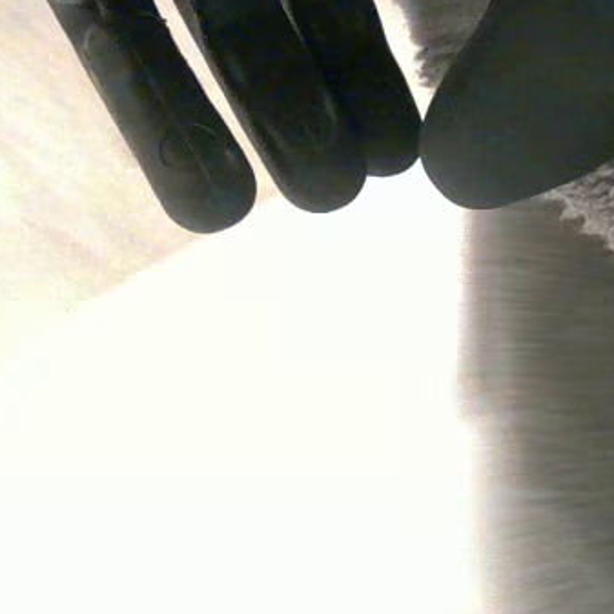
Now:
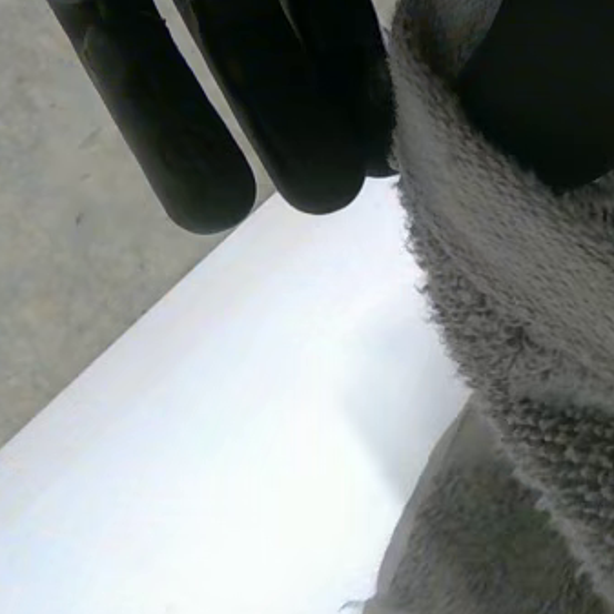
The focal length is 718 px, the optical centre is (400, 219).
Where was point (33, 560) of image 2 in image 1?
out of view
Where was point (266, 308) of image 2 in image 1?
[67, 444]
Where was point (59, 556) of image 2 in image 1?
out of view
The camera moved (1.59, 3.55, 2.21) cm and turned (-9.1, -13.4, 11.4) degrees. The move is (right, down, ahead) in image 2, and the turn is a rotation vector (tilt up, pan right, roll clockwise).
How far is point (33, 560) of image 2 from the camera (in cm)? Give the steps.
Same point in image 1: out of view, so can't triangulate
Depth by eye ≈ 44.2 cm
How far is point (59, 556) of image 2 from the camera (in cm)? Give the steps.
Same point in image 1: out of view, so can't triangulate
Depth by eye ≈ 43.0 cm
